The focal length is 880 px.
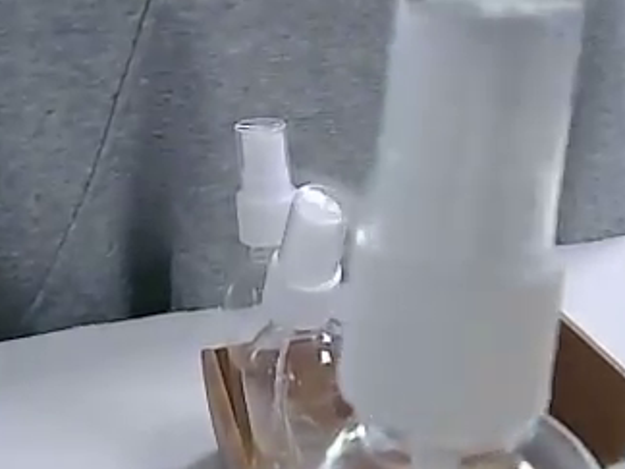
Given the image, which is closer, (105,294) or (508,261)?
(508,261)

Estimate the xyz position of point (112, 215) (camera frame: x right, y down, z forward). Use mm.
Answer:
(-108, -10, 491)

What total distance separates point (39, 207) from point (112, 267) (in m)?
0.05

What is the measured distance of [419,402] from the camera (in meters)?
0.09

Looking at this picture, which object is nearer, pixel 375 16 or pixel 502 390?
pixel 502 390

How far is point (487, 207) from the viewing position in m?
0.08

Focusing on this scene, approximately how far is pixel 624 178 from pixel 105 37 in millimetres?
318

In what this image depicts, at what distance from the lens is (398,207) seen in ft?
0.28

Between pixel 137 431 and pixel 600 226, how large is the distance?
0.32m

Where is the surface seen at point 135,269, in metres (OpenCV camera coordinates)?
(-0.100, 0.020, 0.510)

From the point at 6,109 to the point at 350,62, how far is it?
0.17 m

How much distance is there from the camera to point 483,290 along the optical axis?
0.09 meters

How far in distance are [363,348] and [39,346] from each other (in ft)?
1.32

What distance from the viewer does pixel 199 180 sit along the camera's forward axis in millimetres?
485

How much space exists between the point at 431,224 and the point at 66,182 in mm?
420

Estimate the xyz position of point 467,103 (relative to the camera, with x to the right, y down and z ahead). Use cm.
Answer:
(1.4, -1.2, 8.0)

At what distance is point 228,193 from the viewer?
0.49 meters

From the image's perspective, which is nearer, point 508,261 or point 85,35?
point 508,261

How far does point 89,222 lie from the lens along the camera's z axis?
49.2 centimetres

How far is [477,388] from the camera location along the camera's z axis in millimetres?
88

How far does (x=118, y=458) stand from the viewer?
0.39m
